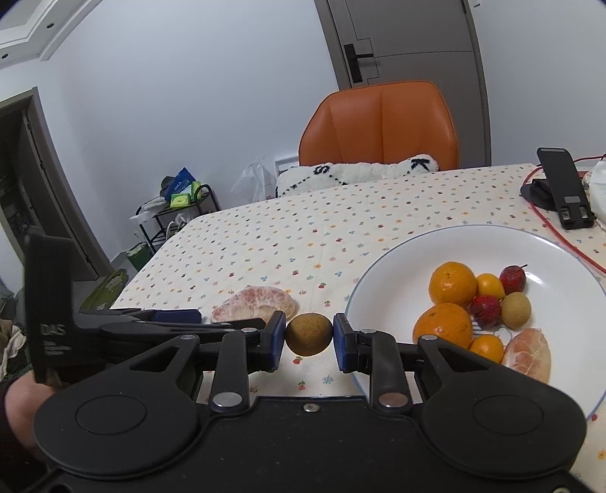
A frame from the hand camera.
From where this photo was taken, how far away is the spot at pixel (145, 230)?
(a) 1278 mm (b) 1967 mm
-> (b) 1967 mm
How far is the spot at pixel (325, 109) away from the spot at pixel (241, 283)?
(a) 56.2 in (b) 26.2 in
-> (b) 26.2 in
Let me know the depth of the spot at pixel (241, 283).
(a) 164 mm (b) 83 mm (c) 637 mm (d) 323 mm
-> (d) 323 mm
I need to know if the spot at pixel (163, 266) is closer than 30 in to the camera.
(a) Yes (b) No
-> (a) Yes
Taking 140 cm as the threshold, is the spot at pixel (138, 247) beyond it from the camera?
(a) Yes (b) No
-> (a) Yes
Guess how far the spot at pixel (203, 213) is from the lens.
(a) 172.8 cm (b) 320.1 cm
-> (a) 172.8 cm
